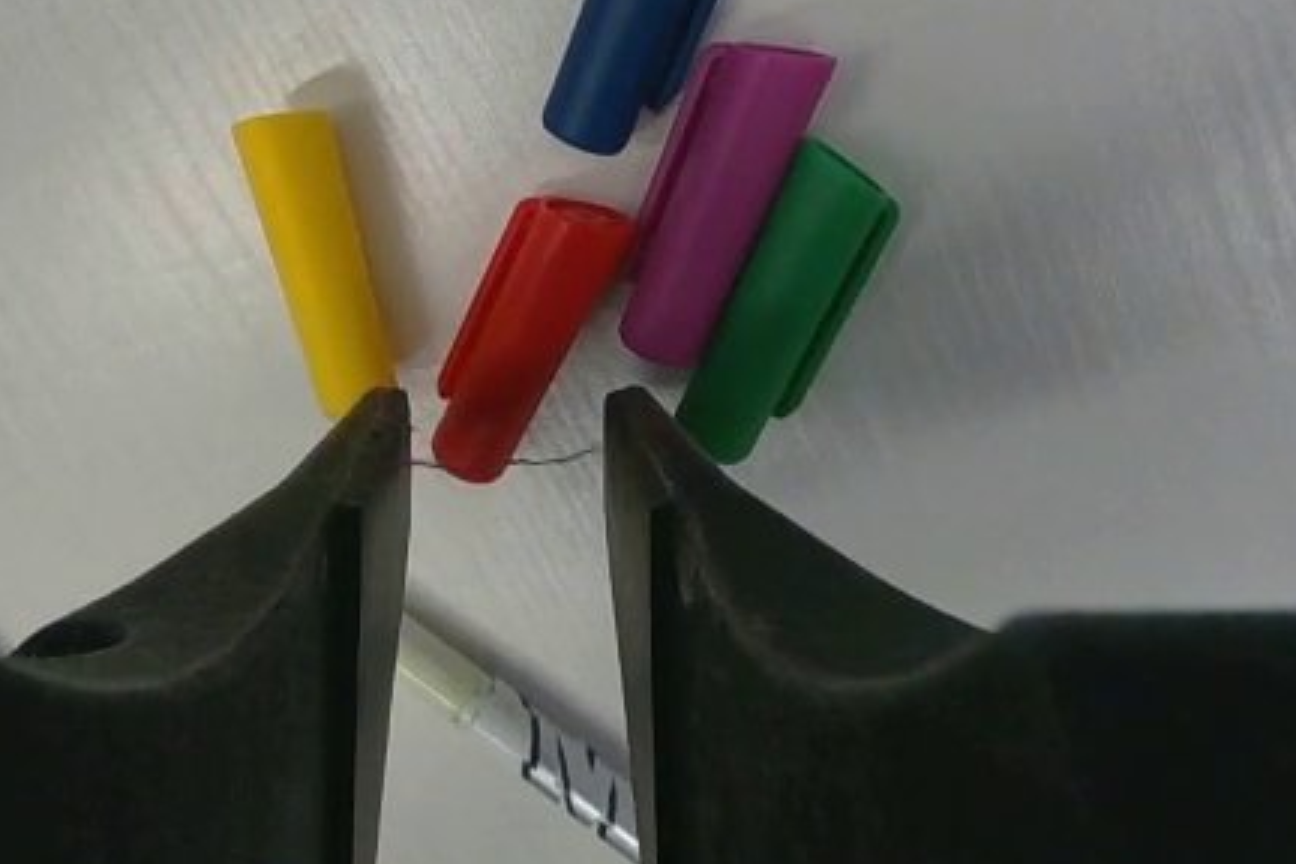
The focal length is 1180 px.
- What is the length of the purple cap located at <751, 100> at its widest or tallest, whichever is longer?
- It's 4.1cm long.
